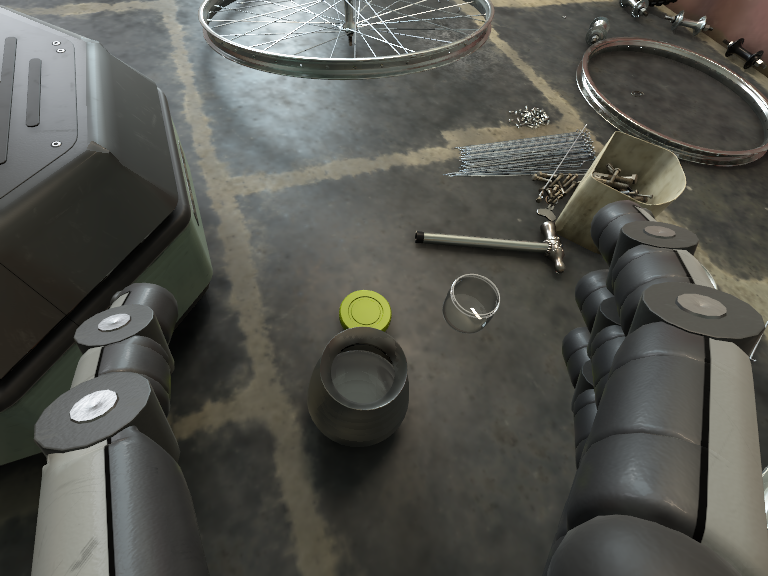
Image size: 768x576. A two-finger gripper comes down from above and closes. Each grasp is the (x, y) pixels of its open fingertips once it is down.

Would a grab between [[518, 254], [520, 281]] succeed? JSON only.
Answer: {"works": false, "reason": "misses"}

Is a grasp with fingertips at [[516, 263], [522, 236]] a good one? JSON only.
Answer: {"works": true}

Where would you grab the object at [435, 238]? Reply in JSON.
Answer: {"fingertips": [[492, 235], [493, 260]]}

